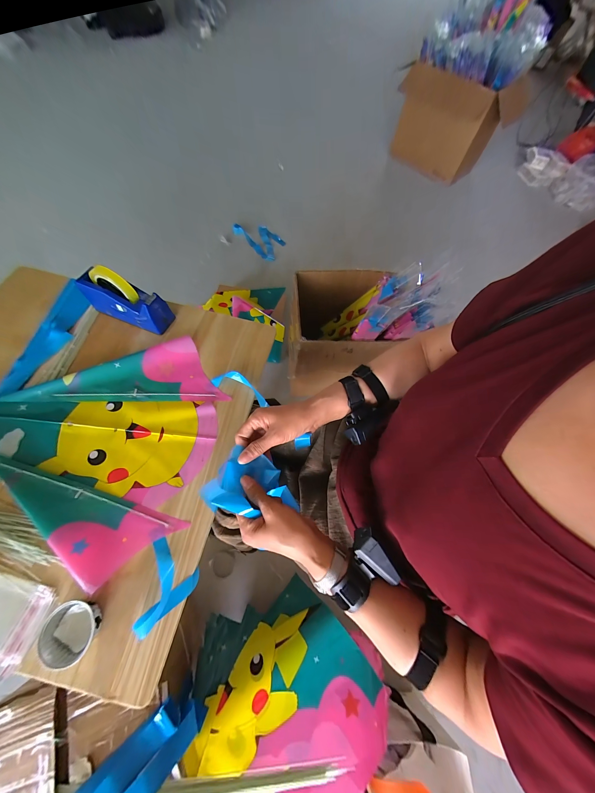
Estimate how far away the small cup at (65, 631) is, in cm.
41.3
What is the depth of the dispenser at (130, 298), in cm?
63.1
